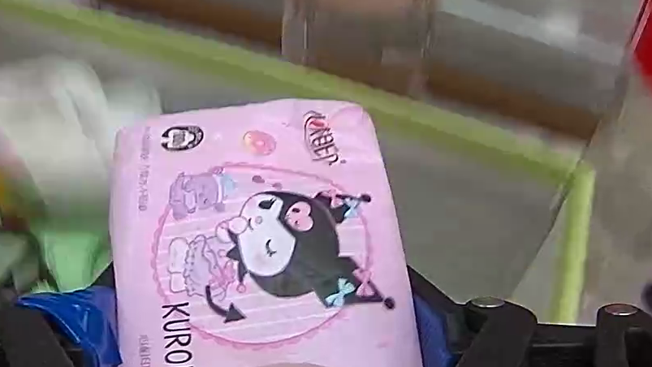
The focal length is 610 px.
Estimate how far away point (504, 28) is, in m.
0.234
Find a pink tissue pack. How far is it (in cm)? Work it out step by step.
Position in the image: (256, 248)
Edges: (116, 282), (406, 272)
Size in pixels = √((406 − 116)² + (282 − 272)²) = 290 px
Real size ≈ 6.0 cm
Depth = focal length × real size ÷ size in pixels = 610 × 6.0 ÷ 290 = 12.6 cm
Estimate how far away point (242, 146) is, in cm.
13.4
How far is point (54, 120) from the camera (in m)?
0.187
